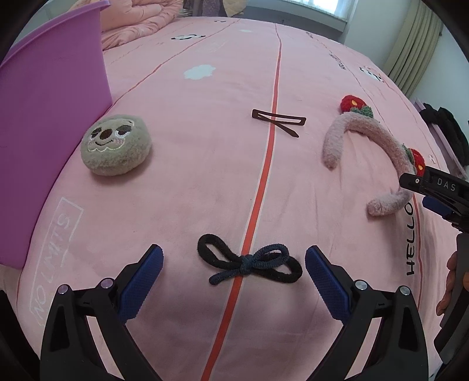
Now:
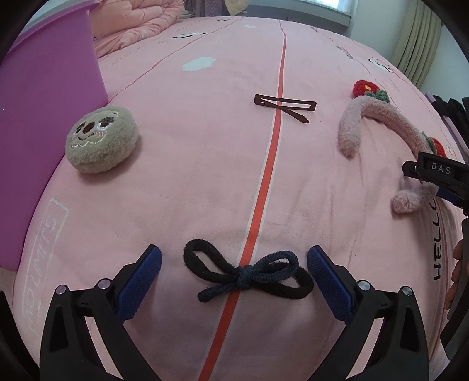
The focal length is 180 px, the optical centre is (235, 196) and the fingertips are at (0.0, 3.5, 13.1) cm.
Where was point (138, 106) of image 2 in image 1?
[144, 112]
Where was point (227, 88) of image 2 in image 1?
[226, 100]
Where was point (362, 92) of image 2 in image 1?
[348, 107]
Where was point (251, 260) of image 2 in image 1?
[250, 251]
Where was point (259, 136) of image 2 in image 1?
[256, 147]
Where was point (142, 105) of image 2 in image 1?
[148, 111]
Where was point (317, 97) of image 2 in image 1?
[307, 110]
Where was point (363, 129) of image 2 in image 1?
[346, 142]
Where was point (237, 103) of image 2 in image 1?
[235, 115]
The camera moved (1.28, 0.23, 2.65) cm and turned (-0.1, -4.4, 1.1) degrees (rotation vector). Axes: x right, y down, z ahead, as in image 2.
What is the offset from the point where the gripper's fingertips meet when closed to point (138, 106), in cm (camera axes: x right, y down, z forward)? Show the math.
In image 1: (144, 112)
Lens distortion: too large to triangulate
Estimated depth ≈ 18.4 cm
Right of the camera ≈ -12.4 cm
Down from the camera ≈ -11.5 cm
Offset = (right, down, depth) - fingertips = (-12.4, -11.5, 18.4) - (0.0, 3.5, 13.1) = (-12.4, -15.0, 5.3) cm
Would the fingertips close on that exact spot? no
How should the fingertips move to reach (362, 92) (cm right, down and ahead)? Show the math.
In image 1: (348, 107)
Lens distortion: too large to triangulate
Estimated depth ≈ 17.2 cm
Right of the camera ≈ 17.8 cm
Down from the camera ≈ -14.5 cm
Offset = (right, down, depth) - fingertips = (17.8, -14.5, 17.2) - (0.0, 3.5, 13.1) = (17.8, -18.0, 4.1) cm
Would the fingertips close on that exact spot? no
